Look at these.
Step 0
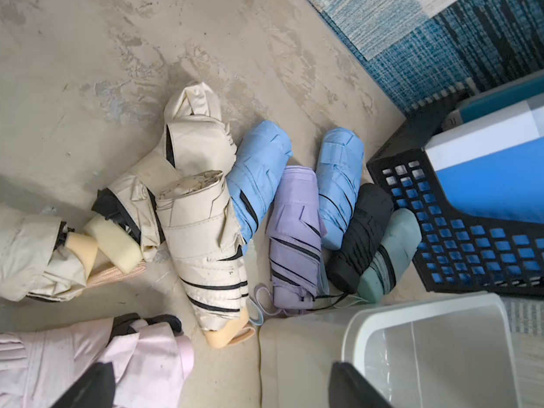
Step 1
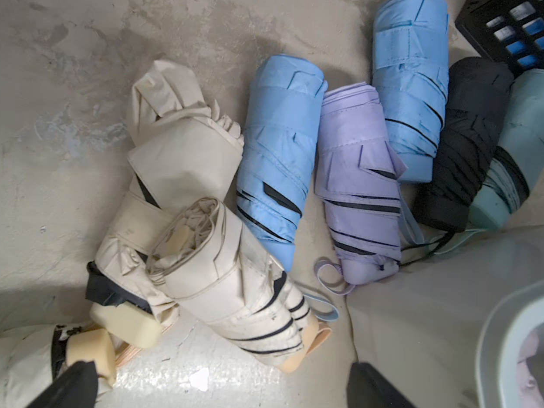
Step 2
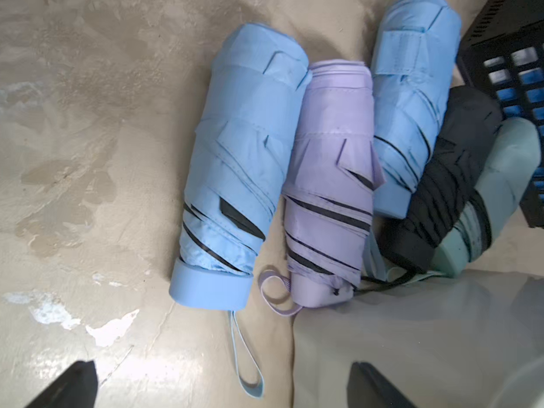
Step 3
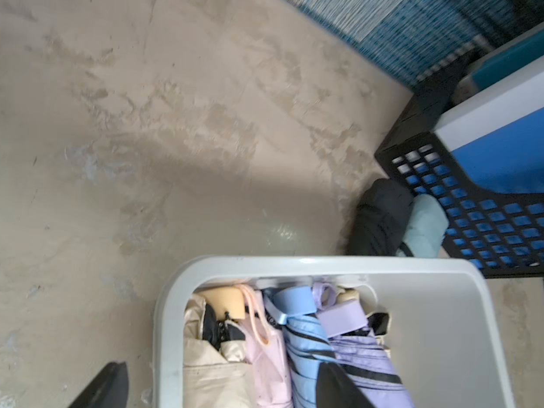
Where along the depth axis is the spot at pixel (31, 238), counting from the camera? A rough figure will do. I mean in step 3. 9 in
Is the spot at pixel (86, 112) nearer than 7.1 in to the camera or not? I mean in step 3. no
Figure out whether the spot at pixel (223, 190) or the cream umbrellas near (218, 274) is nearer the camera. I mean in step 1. the cream umbrellas near (218, 274)
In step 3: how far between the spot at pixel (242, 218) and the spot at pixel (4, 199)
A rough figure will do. 9 in
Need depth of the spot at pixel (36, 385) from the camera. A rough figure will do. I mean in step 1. 6 in
